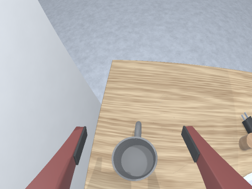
<question>Can you estimate how far the cylinder near (248, 142) is from the mug near (134, 157)?</question>
<answer>256mm</answer>
<question>I'm wondering how far pixel (168, 150) is from the charger near (249, 124).</question>
<answer>209mm</answer>
<question>At what distance from the camera does the cylinder near (248, 142) appear?</question>
<answer>241mm</answer>
<question>Camera-to-mug near (134, 157) range?</question>
<answer>298mm</answer>
